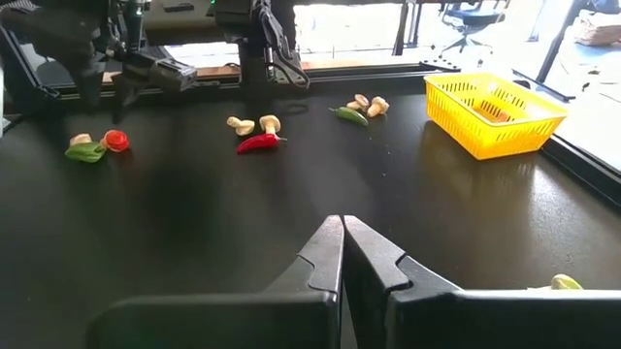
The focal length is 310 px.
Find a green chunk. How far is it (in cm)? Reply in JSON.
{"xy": [84, 151], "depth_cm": 37.7}
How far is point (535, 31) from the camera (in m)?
3.443
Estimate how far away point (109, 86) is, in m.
0.525
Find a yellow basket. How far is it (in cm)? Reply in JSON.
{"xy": [473, 97], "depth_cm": 48.2}
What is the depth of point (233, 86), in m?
0.547
